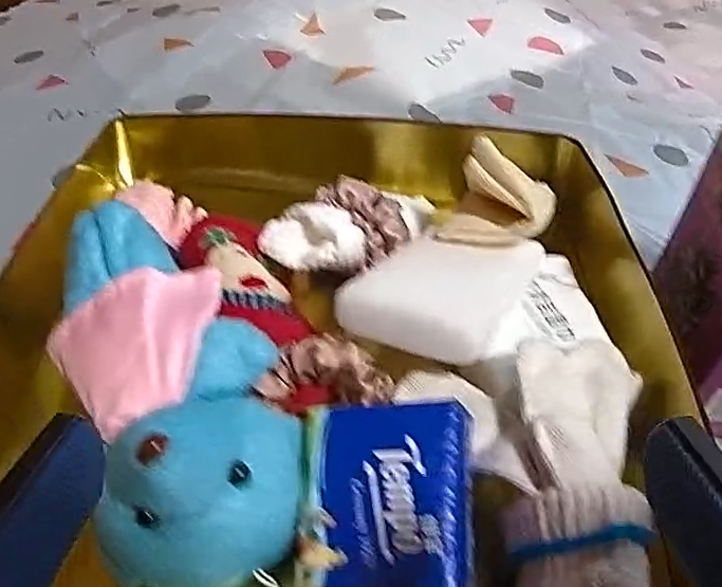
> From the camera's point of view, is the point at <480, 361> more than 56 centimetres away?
no
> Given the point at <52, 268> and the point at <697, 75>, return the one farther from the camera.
The point at <697, 75> is farther.
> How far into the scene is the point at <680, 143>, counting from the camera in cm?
Maybe 47.3 centimetres.
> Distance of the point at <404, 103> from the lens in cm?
Looks like 45.0 centimetres.
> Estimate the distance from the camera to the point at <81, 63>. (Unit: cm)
49.6 centimetres, roughly.
